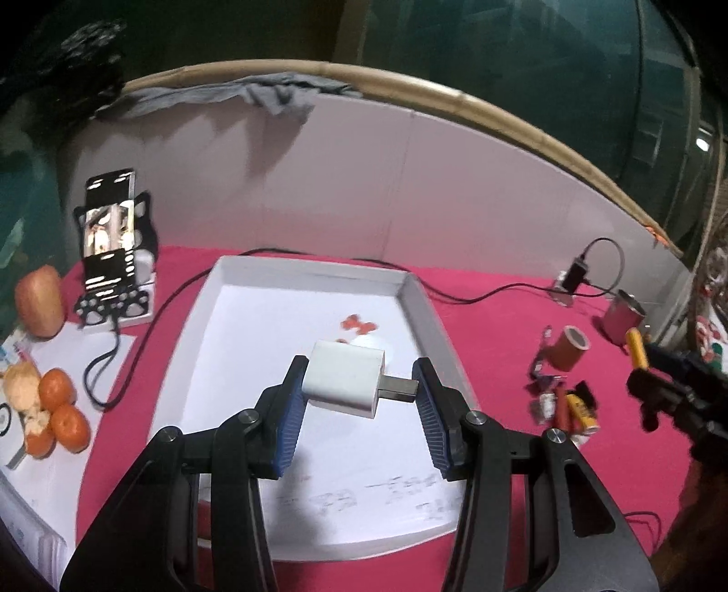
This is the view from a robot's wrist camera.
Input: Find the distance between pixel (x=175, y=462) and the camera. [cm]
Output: ~5.3 cm
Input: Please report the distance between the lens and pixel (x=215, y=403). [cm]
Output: ~20.8 cm
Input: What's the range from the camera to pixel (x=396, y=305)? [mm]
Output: ~371 mm
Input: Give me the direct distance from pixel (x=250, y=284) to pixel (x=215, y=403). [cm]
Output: ~17.0 cm
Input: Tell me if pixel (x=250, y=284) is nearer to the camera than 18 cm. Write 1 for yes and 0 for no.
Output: 0
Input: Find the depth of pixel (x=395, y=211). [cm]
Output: ~41.3 cm
